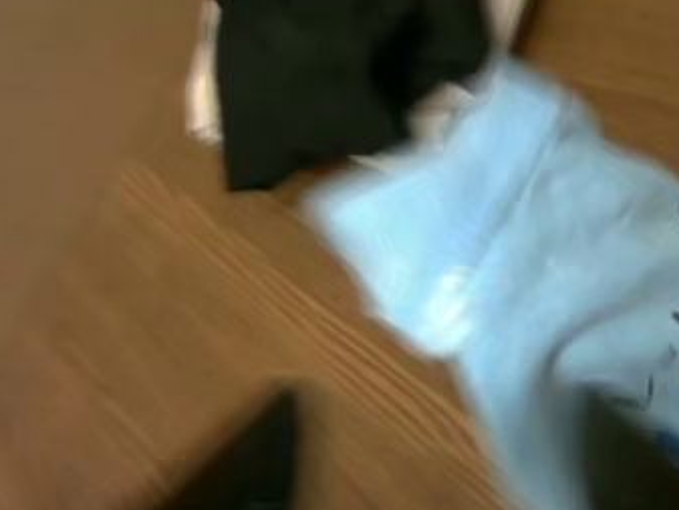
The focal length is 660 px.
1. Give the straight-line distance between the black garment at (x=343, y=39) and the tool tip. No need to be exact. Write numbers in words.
Thirty-two centimetres.
